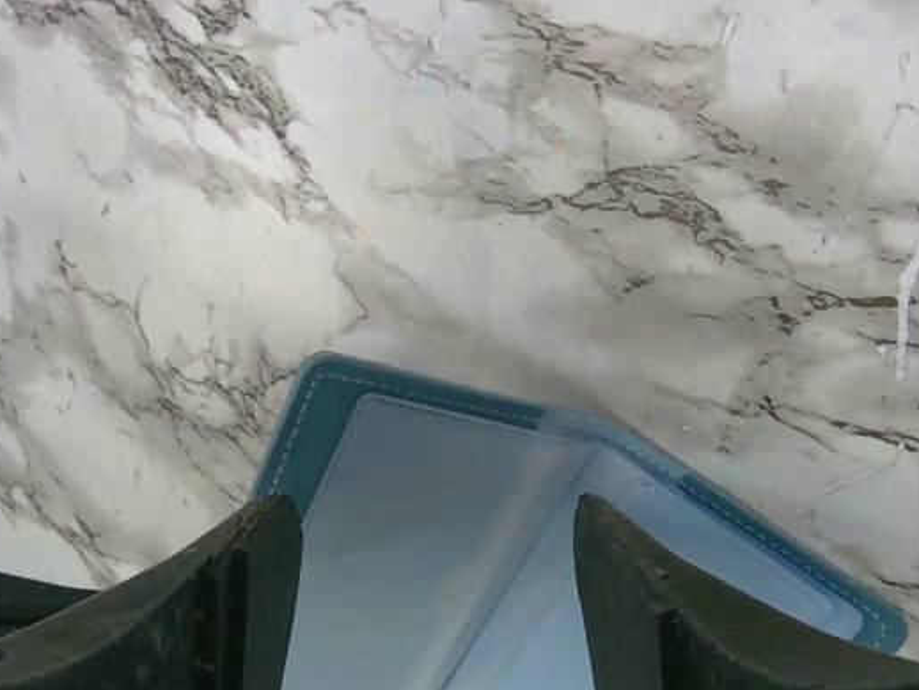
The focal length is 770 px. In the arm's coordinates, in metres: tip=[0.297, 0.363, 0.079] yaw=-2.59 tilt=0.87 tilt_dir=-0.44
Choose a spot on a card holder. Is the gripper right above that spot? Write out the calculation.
Card holder: at (437, 472)
Spot straight below the gripper: (522, 472)
Gap right in the picture ≈ -0.011 m
Gap up in the picture ≈ 0.002 m
Picture right, in the arm's axes = (cos(yaw), sin(yaw)) = (cos(-2.59), sin(-2.59)) = (-0.852, -0.524)
Picture up, in the arm's axes = (-sin(yaw), cos(yaw)) = (0.524, -0.852)
Move = gap right × picture right + gap up × picture up = -0.011 × (-0.852, -0.524) + 0.002 × (0.524, -0.852) = (0.010, 0.004) m
Target = tip + move = (0.297, 0.363) + (0.010, 0.004) = (0.307, 0.367) m
Length of the move = √(0.010² + 0.004²) = 0.011 m
Lined up (within 0.02 m)? 0.011 < 0.02, so yes
